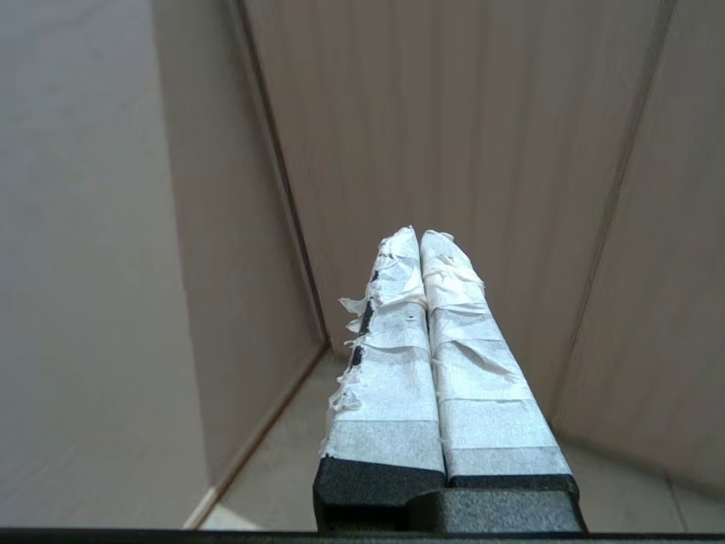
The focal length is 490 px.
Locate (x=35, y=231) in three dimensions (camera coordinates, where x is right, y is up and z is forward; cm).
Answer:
(-28.3, 3.5, 43.0)

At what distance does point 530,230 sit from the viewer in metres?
0.551

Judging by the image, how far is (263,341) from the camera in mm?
808

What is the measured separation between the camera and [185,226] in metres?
0.582

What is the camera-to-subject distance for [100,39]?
1.412 feet

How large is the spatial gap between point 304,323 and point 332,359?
0.408 ft

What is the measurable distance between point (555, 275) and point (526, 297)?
0.059 metres

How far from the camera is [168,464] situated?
67.8 cm

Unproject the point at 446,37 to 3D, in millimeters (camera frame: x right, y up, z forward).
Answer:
(77, 211, 439)

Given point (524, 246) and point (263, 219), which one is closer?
point (524, 246)

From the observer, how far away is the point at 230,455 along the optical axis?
0.811 m

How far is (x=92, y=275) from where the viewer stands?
19.36 inches

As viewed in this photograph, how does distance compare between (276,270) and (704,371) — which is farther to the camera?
(276,270)

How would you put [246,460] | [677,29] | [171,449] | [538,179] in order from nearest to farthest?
[677,29] < [538,179] < [171,449] < [246,460]

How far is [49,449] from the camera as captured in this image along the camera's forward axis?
0.505 m

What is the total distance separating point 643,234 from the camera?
490 millimetres

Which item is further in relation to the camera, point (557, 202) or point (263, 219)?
point (263, 219)

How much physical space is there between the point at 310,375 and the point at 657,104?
0.746 meters

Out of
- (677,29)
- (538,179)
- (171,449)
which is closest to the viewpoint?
(677,29)

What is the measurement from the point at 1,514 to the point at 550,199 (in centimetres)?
63.2

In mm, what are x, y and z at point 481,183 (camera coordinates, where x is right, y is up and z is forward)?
(132, 97, 535)

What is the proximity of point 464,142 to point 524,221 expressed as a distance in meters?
0.116

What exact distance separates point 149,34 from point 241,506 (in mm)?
692
